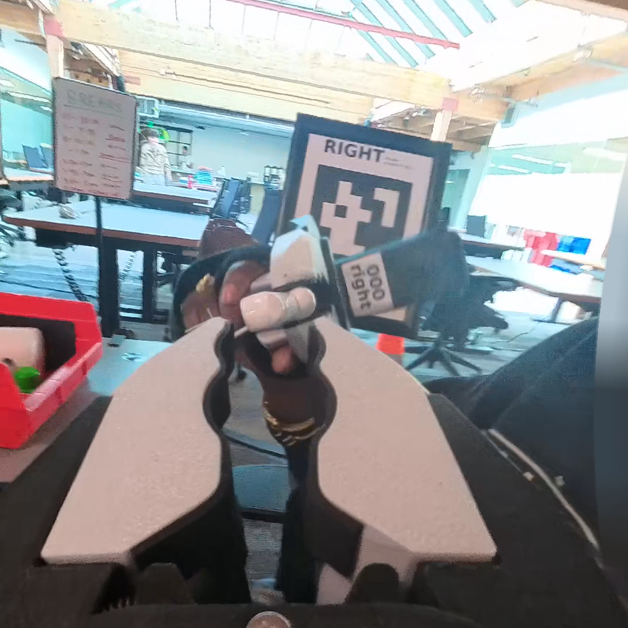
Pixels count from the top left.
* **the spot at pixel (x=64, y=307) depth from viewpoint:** 0.536 metres.
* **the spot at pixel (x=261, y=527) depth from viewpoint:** 0.407 metres.
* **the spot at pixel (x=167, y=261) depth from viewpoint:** 3.413 metres.
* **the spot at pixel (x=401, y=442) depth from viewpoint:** 0.081 metres.
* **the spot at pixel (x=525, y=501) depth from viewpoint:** 0.071 metres.
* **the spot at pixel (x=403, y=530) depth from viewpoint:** 0.064 metres.
